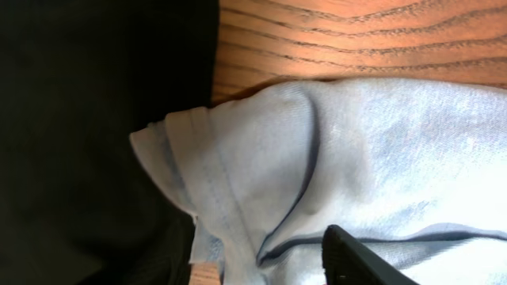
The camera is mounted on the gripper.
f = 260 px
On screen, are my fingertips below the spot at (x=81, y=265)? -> No.
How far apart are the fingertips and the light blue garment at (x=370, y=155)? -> The light blue garment at (x=370, y=155) lies roughly 61mm from the fingertips.
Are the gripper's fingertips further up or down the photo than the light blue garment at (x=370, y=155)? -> The gripper's fingertips are further down in the photo.
